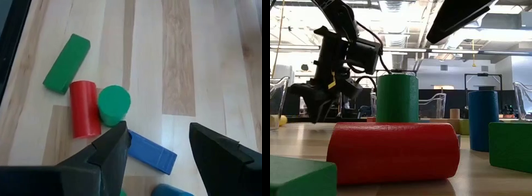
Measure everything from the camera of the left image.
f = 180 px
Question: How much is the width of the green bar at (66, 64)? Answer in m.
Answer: About 0.026 m

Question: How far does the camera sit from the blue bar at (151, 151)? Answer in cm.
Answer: About 19.6 cm

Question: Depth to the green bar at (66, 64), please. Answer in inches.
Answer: About 8.2 in

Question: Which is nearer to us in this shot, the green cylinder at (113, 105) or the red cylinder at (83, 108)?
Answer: The green cylinder

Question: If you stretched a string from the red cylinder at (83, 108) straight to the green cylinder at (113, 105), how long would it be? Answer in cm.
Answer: About 4.4 cm

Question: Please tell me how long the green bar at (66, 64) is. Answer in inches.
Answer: About 3.0 in

